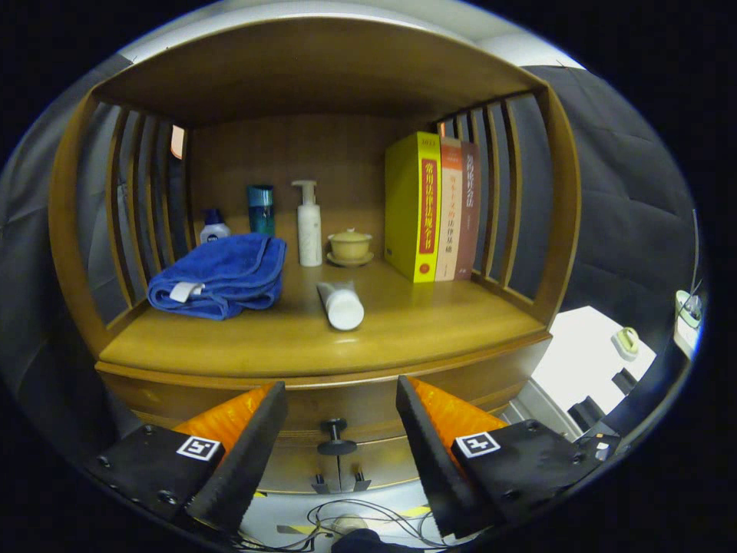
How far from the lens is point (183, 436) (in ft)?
0.177

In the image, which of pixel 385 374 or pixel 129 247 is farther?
pixel 129 247

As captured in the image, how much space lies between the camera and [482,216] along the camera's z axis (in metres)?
0.410

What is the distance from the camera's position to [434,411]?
0.336ft

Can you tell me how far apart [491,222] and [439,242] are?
101 mm

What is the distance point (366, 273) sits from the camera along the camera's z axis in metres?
0.451

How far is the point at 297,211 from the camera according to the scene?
0.477 m

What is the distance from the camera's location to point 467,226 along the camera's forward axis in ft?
1.326

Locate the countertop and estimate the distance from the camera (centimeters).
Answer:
(427,331), 26.4 centimeters

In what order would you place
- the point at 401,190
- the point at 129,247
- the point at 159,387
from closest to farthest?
the point at 159,387
the point at 129,247
the point at 401,190

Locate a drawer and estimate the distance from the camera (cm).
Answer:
[335,407], 19.5 cm

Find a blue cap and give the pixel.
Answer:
(212, 216)

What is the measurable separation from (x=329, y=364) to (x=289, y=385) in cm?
4.2

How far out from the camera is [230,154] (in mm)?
425

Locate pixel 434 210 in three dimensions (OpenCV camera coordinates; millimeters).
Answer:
(108, -122, 381)

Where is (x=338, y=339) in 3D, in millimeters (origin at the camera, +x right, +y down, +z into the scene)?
(-28, 72, 241)

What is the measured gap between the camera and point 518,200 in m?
0.309

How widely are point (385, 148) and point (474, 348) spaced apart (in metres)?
0.483

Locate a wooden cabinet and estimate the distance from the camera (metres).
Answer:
(319, 375), 0.197 metres

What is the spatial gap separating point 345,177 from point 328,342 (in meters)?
0.409

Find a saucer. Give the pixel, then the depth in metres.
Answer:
(349,263), 0.477 metres

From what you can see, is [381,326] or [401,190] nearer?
[381,326]
